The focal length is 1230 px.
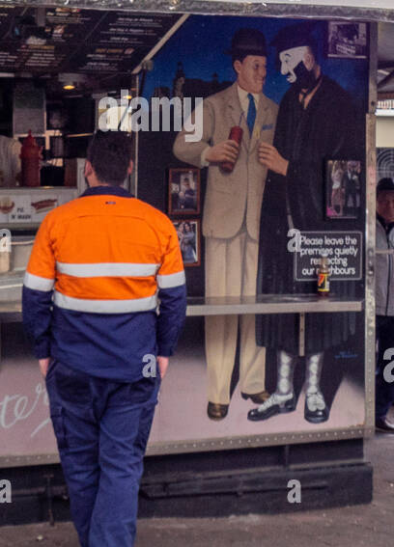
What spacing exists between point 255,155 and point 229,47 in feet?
2.11

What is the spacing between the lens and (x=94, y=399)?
573 cm

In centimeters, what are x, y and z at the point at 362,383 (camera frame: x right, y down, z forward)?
(98, 65, 747)

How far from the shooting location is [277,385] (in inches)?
287

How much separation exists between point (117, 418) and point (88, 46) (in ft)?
7.91

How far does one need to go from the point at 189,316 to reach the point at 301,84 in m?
1.52

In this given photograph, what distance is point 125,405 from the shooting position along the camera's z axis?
5.75 metres

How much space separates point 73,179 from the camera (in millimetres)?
7247

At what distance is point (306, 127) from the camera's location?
7.25 meters

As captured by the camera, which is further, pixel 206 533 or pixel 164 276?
pixel 206 533

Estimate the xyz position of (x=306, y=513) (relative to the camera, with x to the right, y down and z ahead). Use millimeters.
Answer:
(629, 1378, 7286)

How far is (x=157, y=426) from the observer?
22.9 ft

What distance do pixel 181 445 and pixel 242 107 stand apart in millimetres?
1950

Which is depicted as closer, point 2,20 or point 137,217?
point 137,217

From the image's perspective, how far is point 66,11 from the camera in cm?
690

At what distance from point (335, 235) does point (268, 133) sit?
747mm

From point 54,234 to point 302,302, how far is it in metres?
1.93

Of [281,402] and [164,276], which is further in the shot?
[281,402]

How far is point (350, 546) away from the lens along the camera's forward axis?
6.63m

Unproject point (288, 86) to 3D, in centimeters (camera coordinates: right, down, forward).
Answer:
(53, -109, 716)

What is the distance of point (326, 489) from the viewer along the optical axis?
24.3 feet

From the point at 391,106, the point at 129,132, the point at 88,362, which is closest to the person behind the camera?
the point at 88,362

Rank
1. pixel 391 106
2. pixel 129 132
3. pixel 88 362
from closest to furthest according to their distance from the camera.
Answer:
1. pixel 88 362
2. pixel 129 132
3. pixel 391 106
